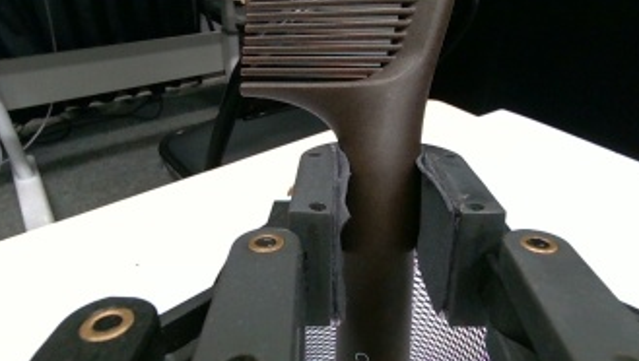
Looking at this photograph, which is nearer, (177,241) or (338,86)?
(338,86)

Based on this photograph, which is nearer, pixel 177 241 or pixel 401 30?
pixel 401 30

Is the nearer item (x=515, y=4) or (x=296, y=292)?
(x=296, y=292)

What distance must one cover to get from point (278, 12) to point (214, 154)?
467 millimetres

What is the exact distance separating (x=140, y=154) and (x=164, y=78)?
0.296m

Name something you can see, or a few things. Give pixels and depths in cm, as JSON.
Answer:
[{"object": "dark brown comb", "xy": [379, 171], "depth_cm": 9.7}]

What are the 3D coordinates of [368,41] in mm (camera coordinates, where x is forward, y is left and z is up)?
(96, -11, 32)

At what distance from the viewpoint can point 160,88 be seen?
6.482 feet

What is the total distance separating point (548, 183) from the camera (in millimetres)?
341

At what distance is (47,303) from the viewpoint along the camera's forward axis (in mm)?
232

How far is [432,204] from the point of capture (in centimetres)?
9.0

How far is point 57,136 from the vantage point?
67.48 inches

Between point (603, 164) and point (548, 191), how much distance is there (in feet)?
0.291

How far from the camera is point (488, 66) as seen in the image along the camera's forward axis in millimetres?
1255

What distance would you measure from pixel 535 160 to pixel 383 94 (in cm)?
33.4

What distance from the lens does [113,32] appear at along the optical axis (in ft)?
5.524

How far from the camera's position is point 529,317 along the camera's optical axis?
0.061 m

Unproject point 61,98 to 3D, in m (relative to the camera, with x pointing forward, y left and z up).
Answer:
(1.408, 0.826, 0.265)
